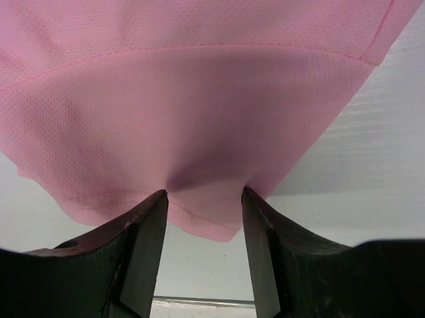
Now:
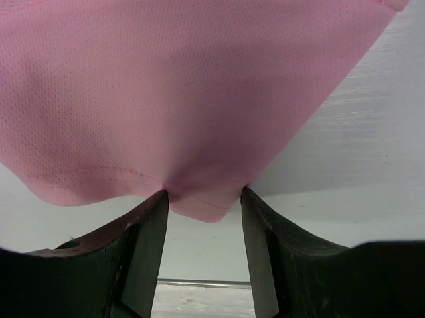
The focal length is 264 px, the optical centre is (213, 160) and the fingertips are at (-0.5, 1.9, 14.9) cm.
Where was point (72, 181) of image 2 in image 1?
[100, 203]
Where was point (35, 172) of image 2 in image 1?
[70, 196]
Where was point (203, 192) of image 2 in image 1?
[212, 211]
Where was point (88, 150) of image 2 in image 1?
[114, 176]
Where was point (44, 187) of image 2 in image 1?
[76, 208]
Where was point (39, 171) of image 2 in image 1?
[73, 195]
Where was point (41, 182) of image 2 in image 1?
[74, 204]
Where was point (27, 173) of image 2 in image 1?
[63, 196]
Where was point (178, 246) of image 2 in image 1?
[190, 264]
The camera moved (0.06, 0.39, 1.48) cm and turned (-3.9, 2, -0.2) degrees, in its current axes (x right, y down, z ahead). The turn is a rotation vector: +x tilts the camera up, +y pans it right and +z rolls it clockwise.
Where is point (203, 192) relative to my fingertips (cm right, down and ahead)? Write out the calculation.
Same point in image 1: (212, 211)
Lens distortion: small
Corrected for the turn = (212, 211) rotated by (3.9, -2, 0.2) degrees = (203, 193)
Parallax in y = 193 - 192 = 1 px, too small to triangulate
Depth ≈ 14.8 cm
Right of the camera = (x - centre x) · depth / focal length = (203 - 213) · 14.8 / 264 = -0.6 cm
Down from the camera = (y - centre y) · depth / focal length = (192 - 160) · 14.8 / 264 = 1.8 cm
From the fingertips = (right, down, depth) - fingertips = (-0.6, 1.8, 14.8) - (-0.5, 1.9, 14.9) = (-0.1, -0.1, -0.1) cm
Between the fingers? yes
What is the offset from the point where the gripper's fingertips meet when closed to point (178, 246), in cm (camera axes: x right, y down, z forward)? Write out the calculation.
Same point in image 1: (190, 264)
Lens distortion: small
Corrected for the turn = (190, 264) rotated by (3.9, -2, 0.2) degrees = (181, 244)
Parallax in x = 181 - 178 = 3 px, too small to triangulate
Depth ≈ 19.7 cm
Right of the camera = (x - centre x) · depth / focal length = (178 - 213) · 19.7 / 264 = -2.6 cm
Down from the camera = (y - centre y) · depth / focal length = (246 - 160) · 19.7 / 264 = 6.4 cm
From the fingertips = (right, down, depth) - fingertips = (-2.6, 6.4, 19.7) - (-0.5, 1.9, 14.9) = (-2.1, 4.5, 4.8) cm
Between the fingers? no
